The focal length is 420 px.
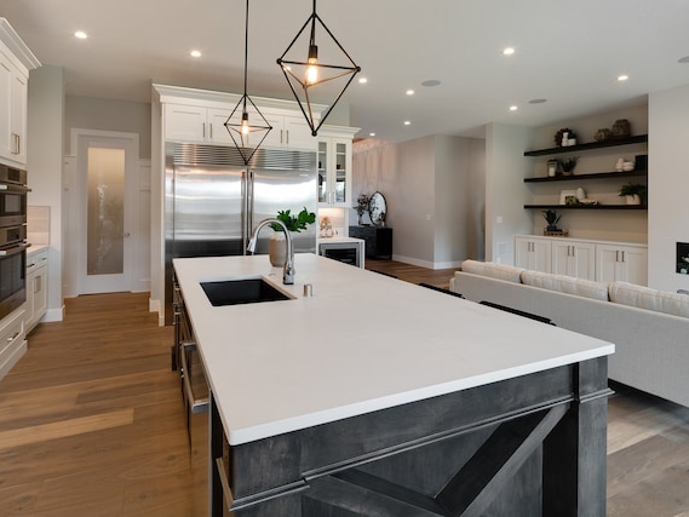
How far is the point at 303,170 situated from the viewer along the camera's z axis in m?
5.12

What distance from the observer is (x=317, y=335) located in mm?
1330

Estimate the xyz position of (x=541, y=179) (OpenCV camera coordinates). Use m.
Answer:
(3.58, -1.43, 7.73)

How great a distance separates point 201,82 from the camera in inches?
202

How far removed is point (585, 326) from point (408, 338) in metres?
2.09

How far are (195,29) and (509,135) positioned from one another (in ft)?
19.8

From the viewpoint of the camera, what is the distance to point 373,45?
4132 mm

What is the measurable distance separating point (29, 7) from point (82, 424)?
10.7 feet

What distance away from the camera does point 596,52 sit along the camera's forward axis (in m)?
4.40

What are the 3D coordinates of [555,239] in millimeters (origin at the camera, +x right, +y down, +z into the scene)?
(3536, -325, 7168)

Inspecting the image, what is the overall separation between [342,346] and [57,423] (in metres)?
2.20

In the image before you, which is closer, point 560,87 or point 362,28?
point 362,28

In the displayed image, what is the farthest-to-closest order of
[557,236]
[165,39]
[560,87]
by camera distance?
[557,236], [560,87], [165,39]

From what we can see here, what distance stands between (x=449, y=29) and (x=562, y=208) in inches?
194

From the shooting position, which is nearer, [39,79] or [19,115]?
[19,115]

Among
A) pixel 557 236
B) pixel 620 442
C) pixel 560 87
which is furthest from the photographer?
pixel 557 236

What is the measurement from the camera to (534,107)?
6.62m

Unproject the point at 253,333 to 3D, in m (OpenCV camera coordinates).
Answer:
(-0.30, 0.24, 1.34)

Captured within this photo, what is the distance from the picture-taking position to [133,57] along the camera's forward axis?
168 inches

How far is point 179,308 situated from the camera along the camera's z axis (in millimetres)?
2452

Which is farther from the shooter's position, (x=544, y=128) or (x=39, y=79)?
(x=544, y=128)

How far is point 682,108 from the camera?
5.52 metres

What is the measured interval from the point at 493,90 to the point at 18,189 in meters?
5.47
